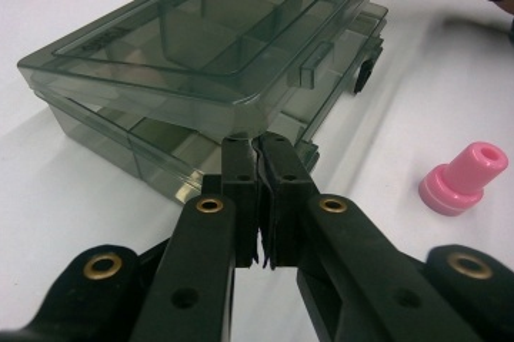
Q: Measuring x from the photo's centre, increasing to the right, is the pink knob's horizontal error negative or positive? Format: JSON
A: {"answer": "positive"}
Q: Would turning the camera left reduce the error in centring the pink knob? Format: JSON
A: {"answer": "no"}
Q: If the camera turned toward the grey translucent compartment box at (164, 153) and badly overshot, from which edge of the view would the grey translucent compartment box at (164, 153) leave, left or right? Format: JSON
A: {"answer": "right"}
